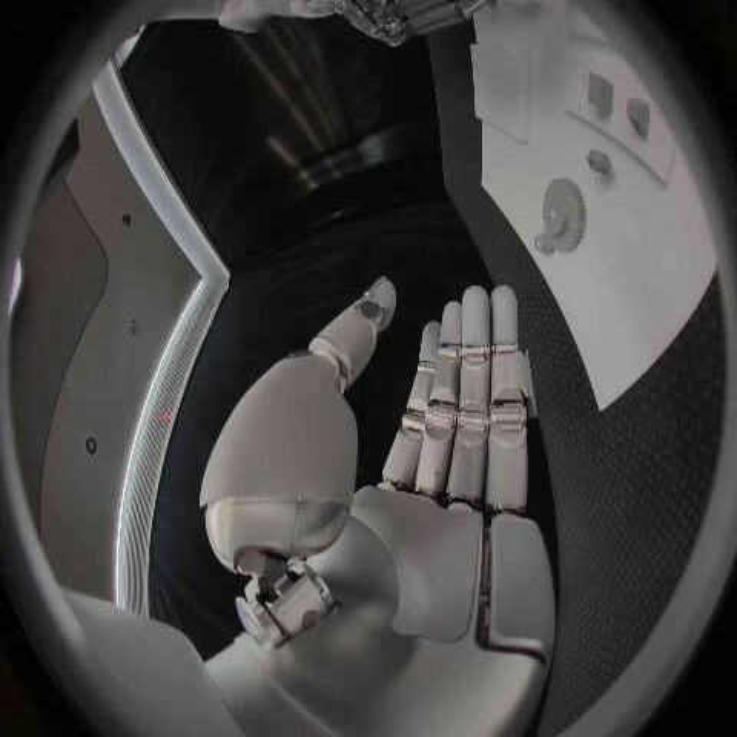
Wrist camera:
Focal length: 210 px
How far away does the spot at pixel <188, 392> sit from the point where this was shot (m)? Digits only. 1.49
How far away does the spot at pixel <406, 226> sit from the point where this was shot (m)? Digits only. 1.09
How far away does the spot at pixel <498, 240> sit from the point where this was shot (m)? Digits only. 0.31
